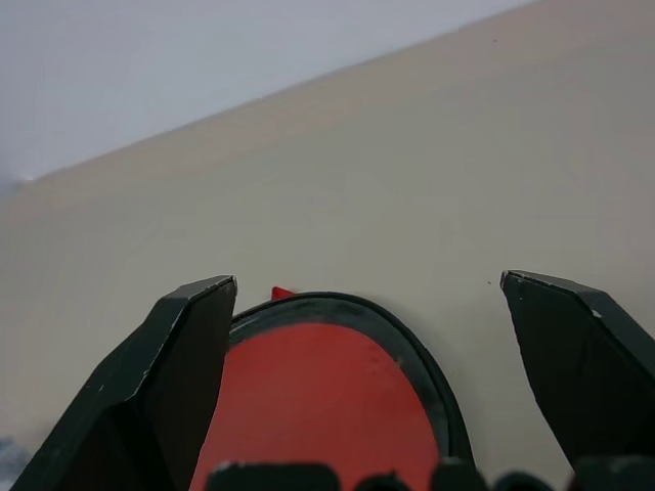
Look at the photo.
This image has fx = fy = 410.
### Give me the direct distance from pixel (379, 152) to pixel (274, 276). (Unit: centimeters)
It's about 14.5 cm.

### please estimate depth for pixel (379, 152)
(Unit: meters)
I'd estimate 0.348 m.

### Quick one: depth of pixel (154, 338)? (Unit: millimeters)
Somewhere near 66 mm.

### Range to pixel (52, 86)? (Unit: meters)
The camera is 0.606 m from pixel (52, 86).

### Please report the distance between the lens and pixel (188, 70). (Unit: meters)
It's 0.557 m away.

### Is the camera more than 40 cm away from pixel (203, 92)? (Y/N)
Y

